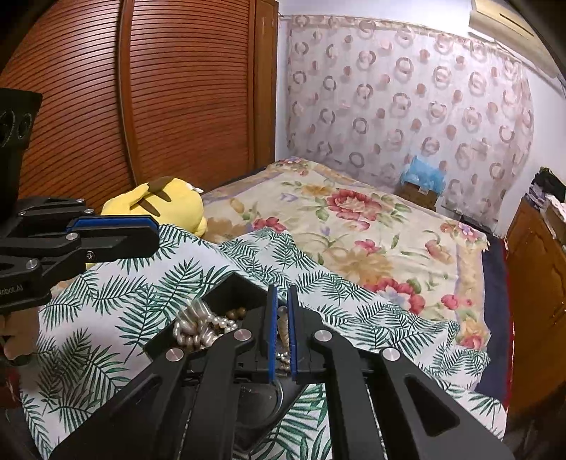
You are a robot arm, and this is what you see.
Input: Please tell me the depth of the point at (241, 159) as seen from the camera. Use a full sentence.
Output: The point at (241, 159) appears at a camera distance of 3.9 ft.
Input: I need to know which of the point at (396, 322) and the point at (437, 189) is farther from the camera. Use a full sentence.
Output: When the point at (396, 322) and the point at (437, 189) are compared by camera distance, the farther is the point at (437, 189).
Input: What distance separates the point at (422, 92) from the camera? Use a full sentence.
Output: Looking through the camera, the point at (422, 92) is about 3.8 ft away.
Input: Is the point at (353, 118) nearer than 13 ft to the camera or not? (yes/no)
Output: Yes
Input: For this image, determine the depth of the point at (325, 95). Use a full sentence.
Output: Along the camera's viewing axis, the point at (325, 95) is 5.3 ft out.
